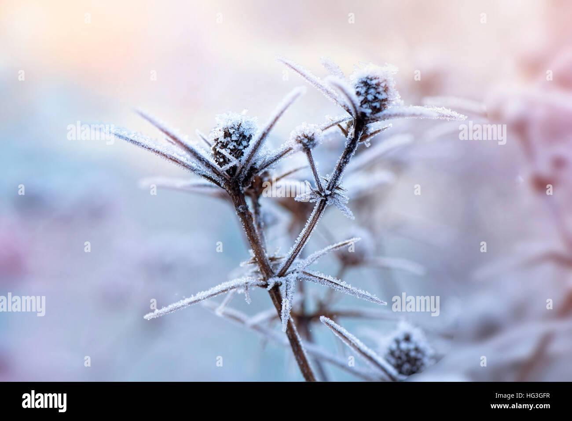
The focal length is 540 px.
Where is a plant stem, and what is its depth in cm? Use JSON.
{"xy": [266, 276], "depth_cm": 11.9}
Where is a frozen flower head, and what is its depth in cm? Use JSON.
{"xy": [232, 137], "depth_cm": 11.5}
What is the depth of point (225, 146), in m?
0.115
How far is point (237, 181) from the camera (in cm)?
11.6
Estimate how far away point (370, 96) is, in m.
0.112
